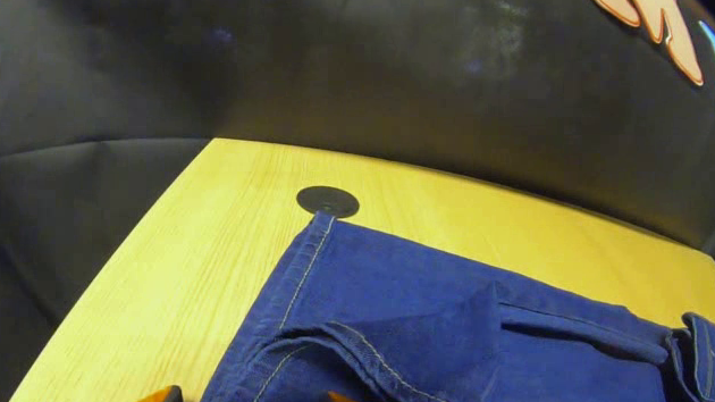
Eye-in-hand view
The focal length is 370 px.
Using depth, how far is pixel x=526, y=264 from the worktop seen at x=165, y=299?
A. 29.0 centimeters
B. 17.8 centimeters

A.

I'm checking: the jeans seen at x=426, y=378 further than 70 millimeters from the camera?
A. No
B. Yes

B.

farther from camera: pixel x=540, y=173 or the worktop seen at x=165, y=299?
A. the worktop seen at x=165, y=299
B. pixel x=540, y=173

B.

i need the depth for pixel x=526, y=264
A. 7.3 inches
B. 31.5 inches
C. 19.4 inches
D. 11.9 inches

D.

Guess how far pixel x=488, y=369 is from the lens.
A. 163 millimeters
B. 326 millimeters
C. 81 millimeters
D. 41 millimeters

A.

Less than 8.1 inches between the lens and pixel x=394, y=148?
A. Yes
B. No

B.

